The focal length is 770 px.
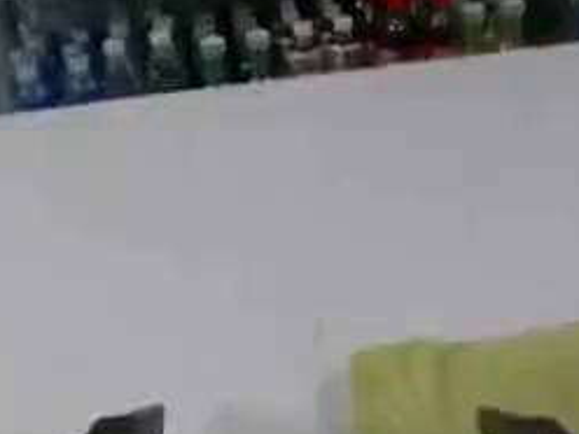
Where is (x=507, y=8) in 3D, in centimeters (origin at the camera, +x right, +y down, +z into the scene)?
(36.1, -34.5, 128.7)

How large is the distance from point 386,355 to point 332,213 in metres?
0.114

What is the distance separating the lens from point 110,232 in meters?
0.378

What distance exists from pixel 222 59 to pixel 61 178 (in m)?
0.850

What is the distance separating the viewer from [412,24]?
125.6 cm

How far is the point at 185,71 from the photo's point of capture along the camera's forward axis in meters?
1.247

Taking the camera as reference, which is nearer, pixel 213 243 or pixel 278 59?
pixel 213 243

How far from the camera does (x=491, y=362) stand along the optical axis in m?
0.279

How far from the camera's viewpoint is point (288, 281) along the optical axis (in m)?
0.334

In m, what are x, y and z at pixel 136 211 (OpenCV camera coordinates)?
(-0.078, -0.003, 0.393)

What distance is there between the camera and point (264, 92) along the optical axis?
50.7 centimetres

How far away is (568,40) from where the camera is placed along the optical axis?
1.241 meters

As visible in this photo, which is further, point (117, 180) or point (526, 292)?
point (117, 180)

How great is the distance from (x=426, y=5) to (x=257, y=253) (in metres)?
1.006

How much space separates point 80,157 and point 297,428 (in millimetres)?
247

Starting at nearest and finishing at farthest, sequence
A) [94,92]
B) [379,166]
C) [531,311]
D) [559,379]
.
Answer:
[559,379] < [531,311] < [379,166] < [94,92]

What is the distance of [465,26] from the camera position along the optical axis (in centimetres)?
127.5

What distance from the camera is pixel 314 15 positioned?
51.66 inches

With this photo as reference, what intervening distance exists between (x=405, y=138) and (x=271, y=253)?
0.422 feet

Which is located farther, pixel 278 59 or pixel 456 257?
pixel 278 59

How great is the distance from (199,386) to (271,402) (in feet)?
0.094

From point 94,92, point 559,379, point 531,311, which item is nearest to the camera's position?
point 559,379

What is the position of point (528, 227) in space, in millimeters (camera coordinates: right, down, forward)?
(110, 5, 357)
